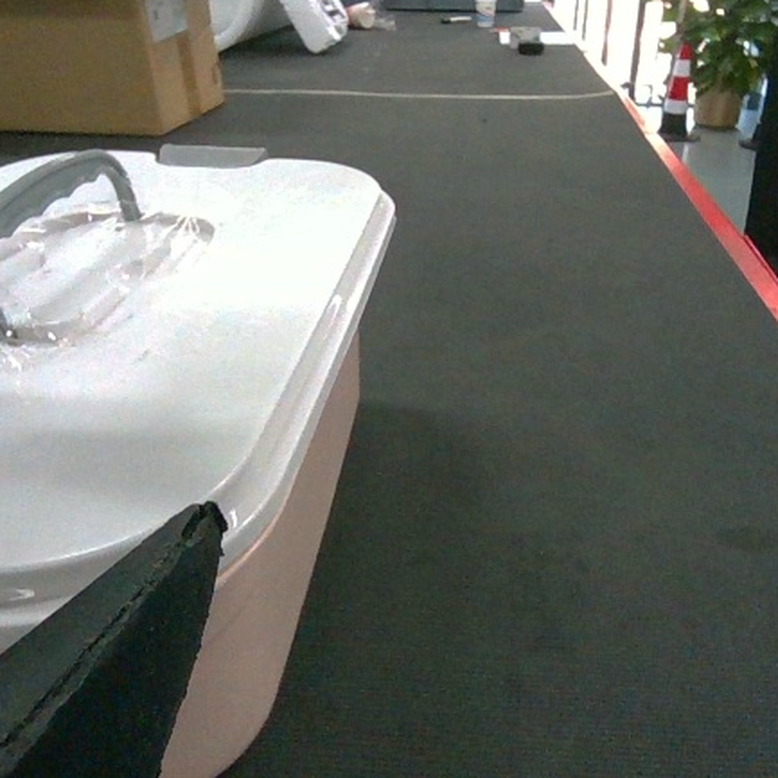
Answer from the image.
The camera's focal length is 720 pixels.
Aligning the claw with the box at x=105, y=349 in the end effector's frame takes 14 cm to the left and 6 cm down.
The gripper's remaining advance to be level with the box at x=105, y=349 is 15 cm.
